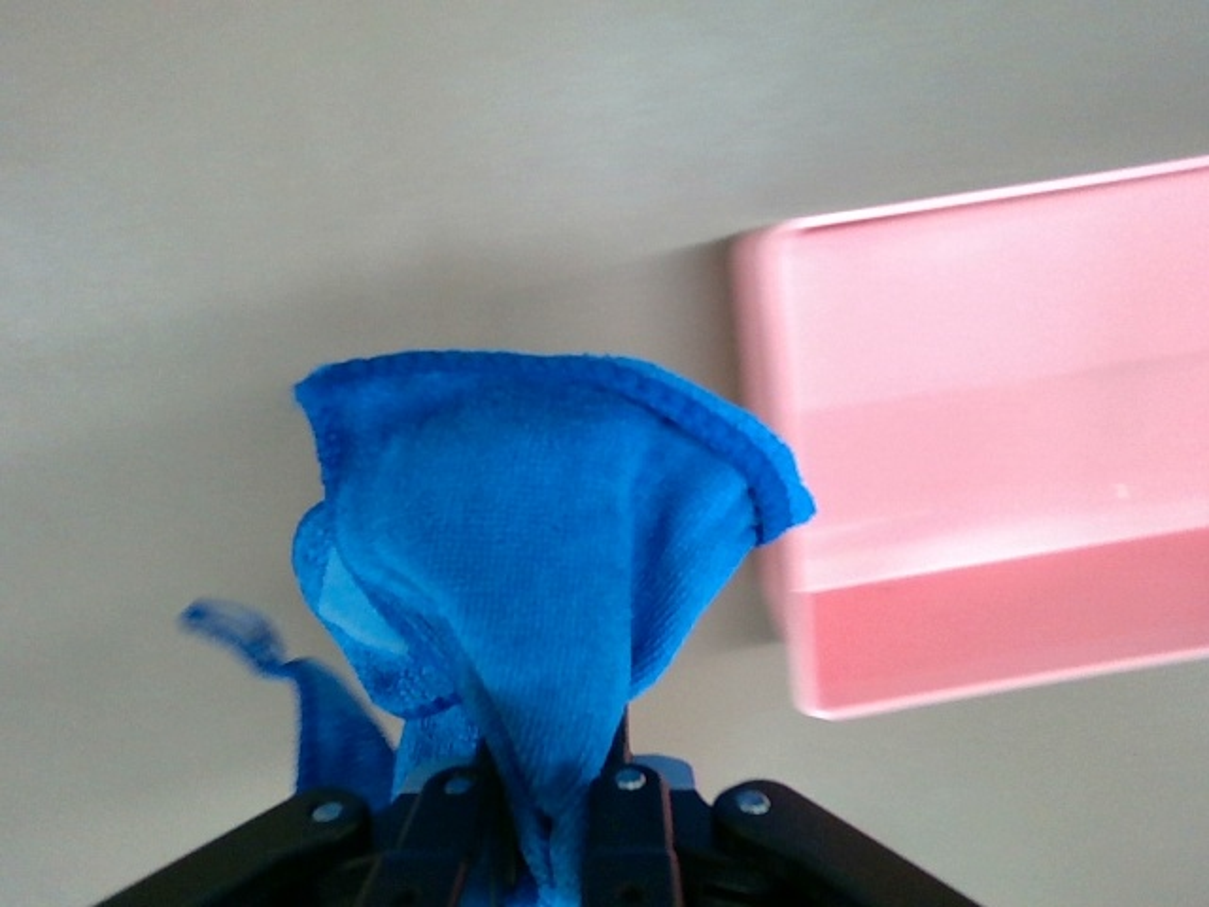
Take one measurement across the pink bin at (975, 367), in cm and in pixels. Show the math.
True span ≈ 25.2 cm
Edges: (960, 196), (1033, 682)
Apparent span = √((1033 − 960)² + (682 − 196)²) = 491 px
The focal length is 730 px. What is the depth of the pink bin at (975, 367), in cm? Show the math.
Distance = focal length × true span / apparent span = 730 × 25.2 / 491 = 37.5 cm
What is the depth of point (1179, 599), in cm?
40.1
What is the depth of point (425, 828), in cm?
10.4
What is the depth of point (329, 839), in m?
0.103
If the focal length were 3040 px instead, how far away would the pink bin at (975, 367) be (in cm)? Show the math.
Distance = focal length × true span / apparent span = 3040 × 25.2 / 491 = 156.0 cm
